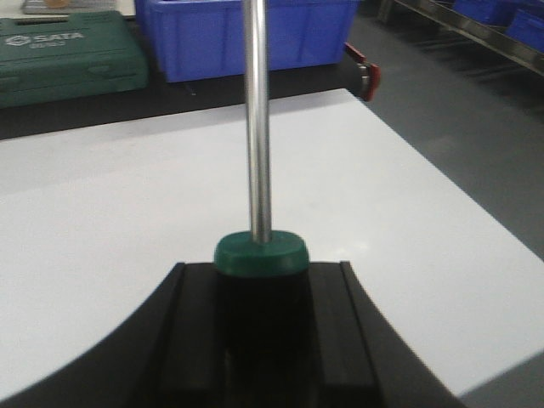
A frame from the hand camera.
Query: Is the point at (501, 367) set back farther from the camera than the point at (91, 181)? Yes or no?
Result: No
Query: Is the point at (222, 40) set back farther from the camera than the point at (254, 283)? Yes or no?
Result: Yes
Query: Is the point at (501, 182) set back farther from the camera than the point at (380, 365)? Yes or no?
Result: Yes
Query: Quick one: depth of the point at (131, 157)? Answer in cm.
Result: 77.0 centimeters
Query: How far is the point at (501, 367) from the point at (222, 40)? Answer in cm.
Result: 74.1 centimeters
